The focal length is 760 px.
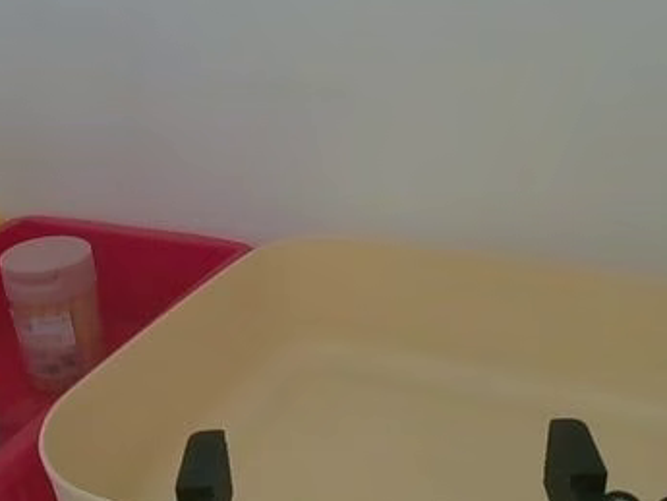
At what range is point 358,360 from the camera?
18.12 inches

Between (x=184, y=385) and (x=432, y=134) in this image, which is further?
(x=432, y=134)

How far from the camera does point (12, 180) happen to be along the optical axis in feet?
1.749

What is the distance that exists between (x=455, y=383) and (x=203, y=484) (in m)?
0.302

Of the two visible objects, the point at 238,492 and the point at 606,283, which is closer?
the point at 238,492

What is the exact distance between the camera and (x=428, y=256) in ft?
1.446

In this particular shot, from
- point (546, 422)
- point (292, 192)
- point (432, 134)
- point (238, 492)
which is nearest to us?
point (238, 492)

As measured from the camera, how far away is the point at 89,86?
0.488m

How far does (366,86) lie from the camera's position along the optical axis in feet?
1.432

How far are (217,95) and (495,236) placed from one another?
0.187 metres

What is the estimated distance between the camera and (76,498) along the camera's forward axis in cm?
25.0

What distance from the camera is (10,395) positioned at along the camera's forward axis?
434mm

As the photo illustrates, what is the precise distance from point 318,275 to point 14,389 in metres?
0.188

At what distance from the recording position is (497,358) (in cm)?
44.3

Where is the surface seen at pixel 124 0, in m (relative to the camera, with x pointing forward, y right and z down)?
(0.460, -0.124, -0.148)

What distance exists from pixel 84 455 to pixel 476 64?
27.6 cm

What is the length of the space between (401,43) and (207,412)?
0.741 feet

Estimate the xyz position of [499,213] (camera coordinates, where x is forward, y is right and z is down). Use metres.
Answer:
(0.438, 0.096, -0.021)

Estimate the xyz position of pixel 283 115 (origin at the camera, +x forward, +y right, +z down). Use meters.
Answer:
(0.458, -0.030, -0.080)

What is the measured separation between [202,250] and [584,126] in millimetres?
234

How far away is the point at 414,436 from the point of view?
39.7cm

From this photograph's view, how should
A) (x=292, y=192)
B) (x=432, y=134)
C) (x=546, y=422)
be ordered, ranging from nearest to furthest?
1. (x=546, y=422)
2. (x=432, y=134)
3. (x=292, y=192)

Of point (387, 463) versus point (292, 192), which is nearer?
point (387, 463)
